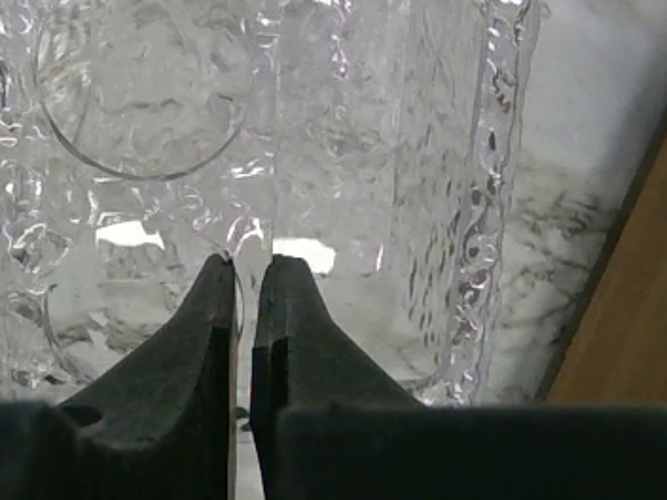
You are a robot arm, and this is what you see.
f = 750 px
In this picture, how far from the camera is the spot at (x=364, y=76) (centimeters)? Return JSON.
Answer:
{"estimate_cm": 28.5}
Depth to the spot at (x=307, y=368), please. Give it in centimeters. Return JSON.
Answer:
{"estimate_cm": 9.0}
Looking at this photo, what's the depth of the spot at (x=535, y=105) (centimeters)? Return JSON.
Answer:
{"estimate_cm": 28.8}
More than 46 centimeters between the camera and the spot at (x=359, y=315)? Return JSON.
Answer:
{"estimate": false}
